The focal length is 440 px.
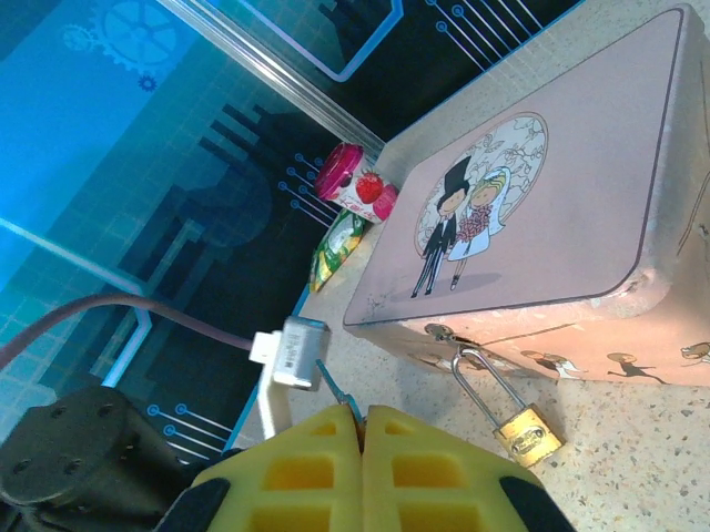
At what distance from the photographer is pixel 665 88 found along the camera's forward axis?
0.645ft

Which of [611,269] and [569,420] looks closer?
[611,269]

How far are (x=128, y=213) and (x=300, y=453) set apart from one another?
77.0cm

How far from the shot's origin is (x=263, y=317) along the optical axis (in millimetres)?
814

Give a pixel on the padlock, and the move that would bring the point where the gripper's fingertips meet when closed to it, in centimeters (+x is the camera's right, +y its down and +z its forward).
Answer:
(531, 436), offset (9.6, 5.8, 14.7)

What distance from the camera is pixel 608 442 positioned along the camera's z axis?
219 mm

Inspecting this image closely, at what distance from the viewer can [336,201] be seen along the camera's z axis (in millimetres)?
639

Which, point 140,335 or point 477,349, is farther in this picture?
point 140,335

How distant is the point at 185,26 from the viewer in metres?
0.817

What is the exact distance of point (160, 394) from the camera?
716mm

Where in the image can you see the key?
[338, 392]

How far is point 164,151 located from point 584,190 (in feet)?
2.441

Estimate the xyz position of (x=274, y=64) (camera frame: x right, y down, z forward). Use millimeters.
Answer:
(-163, -410, 860)

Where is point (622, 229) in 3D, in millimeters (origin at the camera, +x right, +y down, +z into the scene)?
(107, -16, 173)

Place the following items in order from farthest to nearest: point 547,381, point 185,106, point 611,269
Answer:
point 185,106 > point 547,381 > point 611,269

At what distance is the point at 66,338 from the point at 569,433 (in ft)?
2.335

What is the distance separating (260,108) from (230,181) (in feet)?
0.555

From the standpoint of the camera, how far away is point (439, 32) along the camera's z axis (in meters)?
0.666

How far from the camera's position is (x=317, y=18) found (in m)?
0.743
